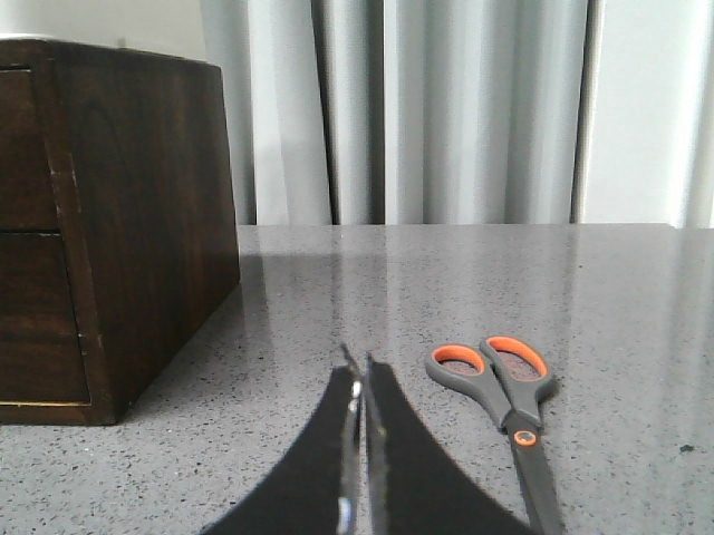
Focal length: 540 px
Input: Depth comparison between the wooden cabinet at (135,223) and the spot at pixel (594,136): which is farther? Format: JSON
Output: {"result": "spot at pixel (594,136)"}
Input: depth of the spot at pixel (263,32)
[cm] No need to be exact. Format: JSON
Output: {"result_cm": 69}
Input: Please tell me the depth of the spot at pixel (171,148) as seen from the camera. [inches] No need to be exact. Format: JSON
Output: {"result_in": 15}
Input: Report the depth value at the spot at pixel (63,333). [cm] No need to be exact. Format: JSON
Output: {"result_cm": 30}
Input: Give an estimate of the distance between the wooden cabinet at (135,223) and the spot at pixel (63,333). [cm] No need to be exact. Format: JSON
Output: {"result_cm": 7}
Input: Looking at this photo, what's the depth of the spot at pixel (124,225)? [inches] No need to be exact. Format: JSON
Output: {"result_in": 12}
